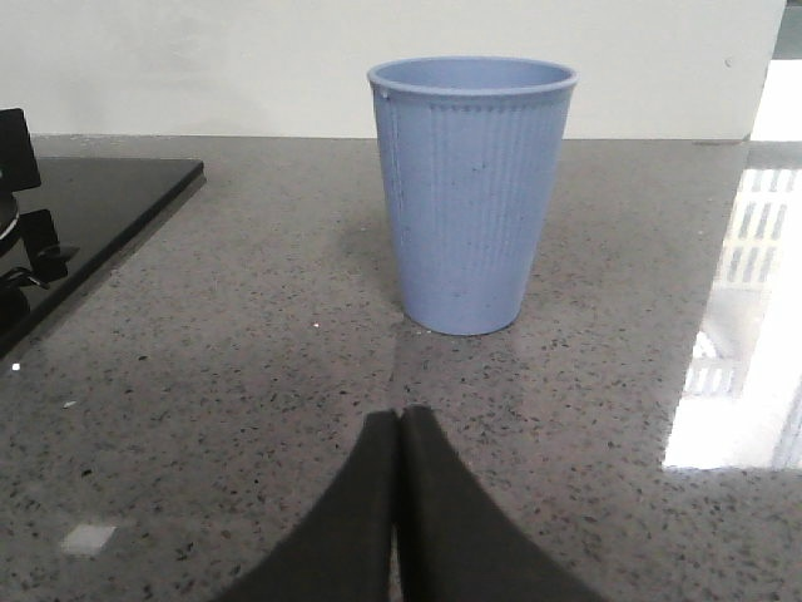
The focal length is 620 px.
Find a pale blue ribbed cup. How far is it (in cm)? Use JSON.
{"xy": [473, 188], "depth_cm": 23.0}
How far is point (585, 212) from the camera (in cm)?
40.8
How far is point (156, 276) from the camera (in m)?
0.321
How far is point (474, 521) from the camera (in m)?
0.072
